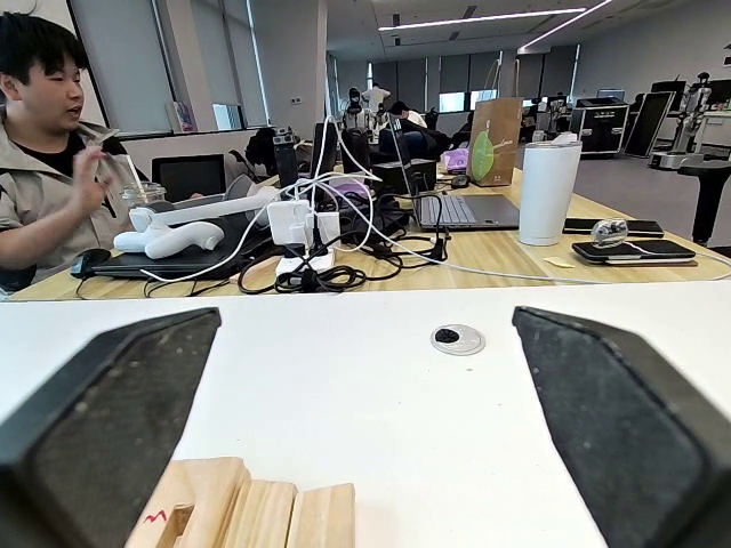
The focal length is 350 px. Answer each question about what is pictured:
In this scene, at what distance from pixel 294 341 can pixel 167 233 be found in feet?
1.35

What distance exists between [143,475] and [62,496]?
0.059ft

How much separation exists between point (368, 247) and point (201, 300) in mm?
324

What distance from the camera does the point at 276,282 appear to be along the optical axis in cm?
52.8

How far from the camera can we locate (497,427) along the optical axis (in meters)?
0.28

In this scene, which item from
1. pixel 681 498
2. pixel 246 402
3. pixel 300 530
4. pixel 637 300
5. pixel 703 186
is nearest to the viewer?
pixel 681 498

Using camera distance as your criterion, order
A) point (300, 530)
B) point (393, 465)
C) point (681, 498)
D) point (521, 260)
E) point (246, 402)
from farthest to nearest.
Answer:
point (521, 260) → point (246, 402) → point (393, 465) → point (300, 530) → point (681, 498)

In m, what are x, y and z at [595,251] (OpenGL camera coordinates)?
(0.375, 0.070, -0.566)

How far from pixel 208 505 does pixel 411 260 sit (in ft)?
1.59

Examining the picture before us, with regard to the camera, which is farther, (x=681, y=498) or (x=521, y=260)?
(x=521, y=260)

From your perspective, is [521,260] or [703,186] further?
[703,186]

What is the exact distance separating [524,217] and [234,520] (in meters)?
0.64

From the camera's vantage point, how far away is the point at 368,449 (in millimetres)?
265

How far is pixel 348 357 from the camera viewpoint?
36.7 cm

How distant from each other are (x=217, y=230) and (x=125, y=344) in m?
0.66

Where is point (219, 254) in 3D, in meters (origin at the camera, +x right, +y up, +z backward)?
(-0.270, 0.076, -0.645)

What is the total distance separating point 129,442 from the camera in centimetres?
6.2

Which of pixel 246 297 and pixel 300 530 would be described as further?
pixel 246 297

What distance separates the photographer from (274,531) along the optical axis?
191mm

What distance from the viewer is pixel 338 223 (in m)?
0.63

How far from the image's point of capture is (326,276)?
539 millimetres

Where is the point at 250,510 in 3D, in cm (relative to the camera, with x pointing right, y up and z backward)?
(-6.6, -12.5, -20.1)

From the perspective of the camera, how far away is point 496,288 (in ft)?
1.59
